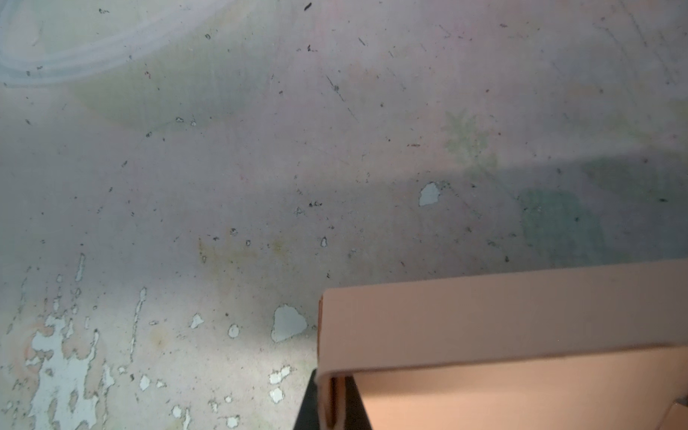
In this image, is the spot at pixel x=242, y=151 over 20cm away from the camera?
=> No.
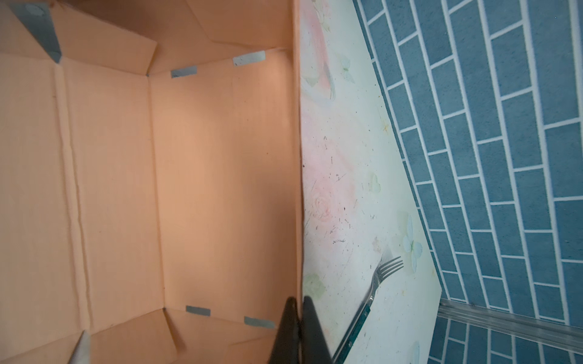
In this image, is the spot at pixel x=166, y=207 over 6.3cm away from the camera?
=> Yes.
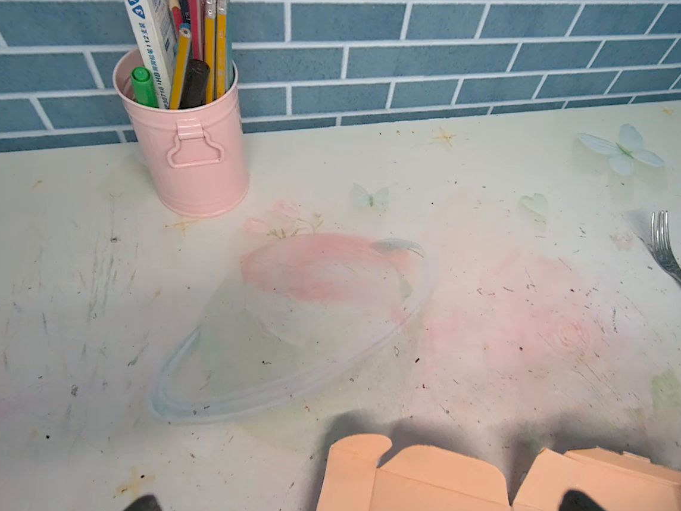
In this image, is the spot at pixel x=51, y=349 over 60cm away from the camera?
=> No.
